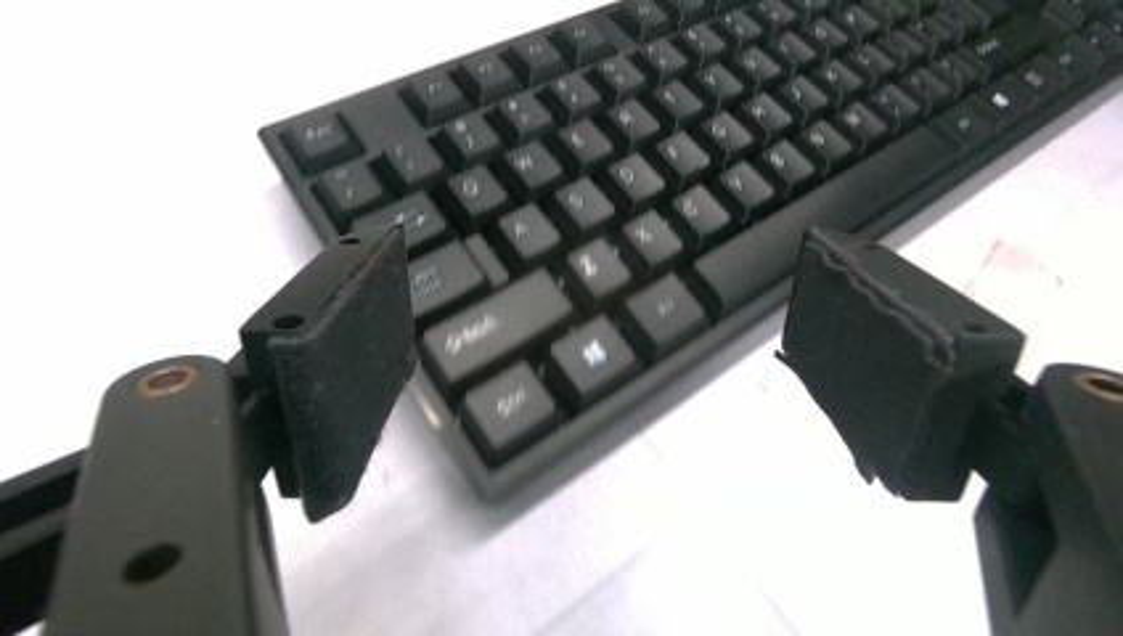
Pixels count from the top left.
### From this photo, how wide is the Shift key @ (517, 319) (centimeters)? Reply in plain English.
The width of the Shift key @ (517, 319) is 1.7 centimeters.

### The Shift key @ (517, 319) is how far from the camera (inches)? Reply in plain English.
Relative to the camera, the Shift key @ (517, 319) sits at a depth of 5.7 inches.

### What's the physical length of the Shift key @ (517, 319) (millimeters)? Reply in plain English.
The object referred to as the Shift key @ (517, 319) is roughly 38 millimeters long.

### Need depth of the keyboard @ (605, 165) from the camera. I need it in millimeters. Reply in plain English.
Seen from the camera, the keyboard @ (605, 165) lies at a depth of 175 millimeters.

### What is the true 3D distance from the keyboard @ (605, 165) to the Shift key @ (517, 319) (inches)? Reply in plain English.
Taking depth into account, the keyboard @ (605, 165) and the Shift key @ (517, 319) are 2.4 inches apart.

